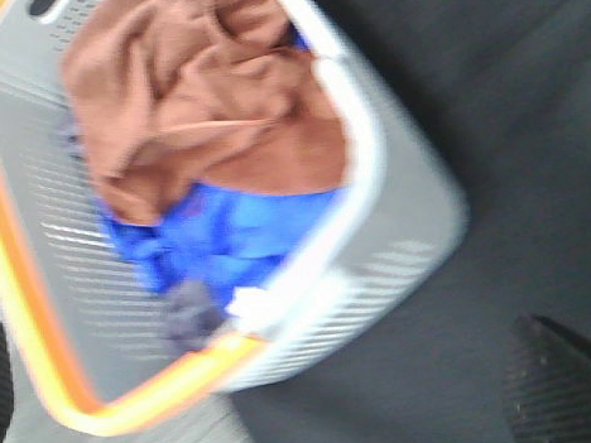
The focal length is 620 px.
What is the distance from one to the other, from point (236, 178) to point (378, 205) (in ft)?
0.599

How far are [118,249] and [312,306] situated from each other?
0.798ft

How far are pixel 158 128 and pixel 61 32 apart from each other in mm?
159

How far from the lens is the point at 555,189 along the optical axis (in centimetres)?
42.7

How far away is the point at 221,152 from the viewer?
1.495 feet

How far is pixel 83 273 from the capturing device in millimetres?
468

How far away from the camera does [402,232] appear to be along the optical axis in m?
0.355

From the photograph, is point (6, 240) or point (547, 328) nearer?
point (547, 328)

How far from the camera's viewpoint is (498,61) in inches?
18.05

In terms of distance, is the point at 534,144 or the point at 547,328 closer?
the point at 547,328

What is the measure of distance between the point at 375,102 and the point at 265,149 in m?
0.114

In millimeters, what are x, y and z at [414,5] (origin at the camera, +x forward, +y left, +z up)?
(499, -95, 172)

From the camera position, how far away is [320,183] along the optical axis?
0.439 metres

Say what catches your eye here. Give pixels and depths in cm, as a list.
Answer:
- brown towel (198, 87): 49.4 cm

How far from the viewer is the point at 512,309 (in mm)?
431

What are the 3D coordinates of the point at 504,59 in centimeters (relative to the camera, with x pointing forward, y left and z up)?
(45.6, -15.0, 11.6)

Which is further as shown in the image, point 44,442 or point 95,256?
point 44,442

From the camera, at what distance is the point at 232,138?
0.446 meters
